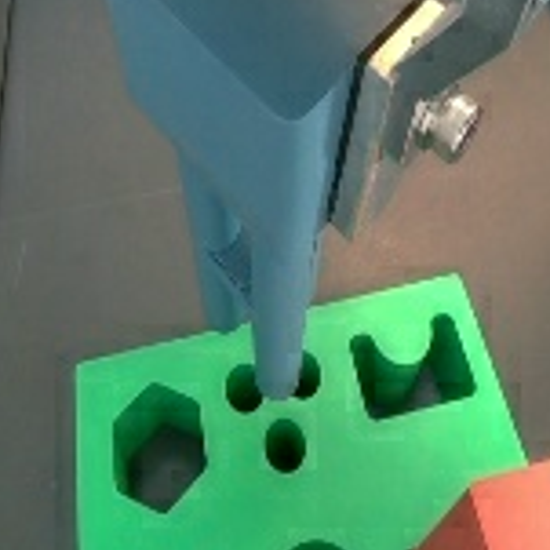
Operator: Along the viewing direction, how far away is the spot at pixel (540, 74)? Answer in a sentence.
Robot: The spot at pixel (540, 74) appears at a camera distance of 487 millimeters.
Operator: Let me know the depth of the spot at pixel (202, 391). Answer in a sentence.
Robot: The spot at pixel (202, 391) appears at a camera distance of 317 millimeters.
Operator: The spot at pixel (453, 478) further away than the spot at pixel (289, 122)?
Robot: Yes
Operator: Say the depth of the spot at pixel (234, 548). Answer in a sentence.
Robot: Relative to the camera, the spot at pixel (234, 548) sits at a depth of 288 millimeters.
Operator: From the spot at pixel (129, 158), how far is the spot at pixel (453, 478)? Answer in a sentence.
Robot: The Euclidean distance from the spot at pixel (129, 158) to the spot at pixel (453, 478) measures 286 millimeters.
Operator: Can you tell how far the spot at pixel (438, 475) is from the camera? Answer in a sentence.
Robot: The picture puts the spot at pixel (438, 475) at a depth of 306 millimeters.
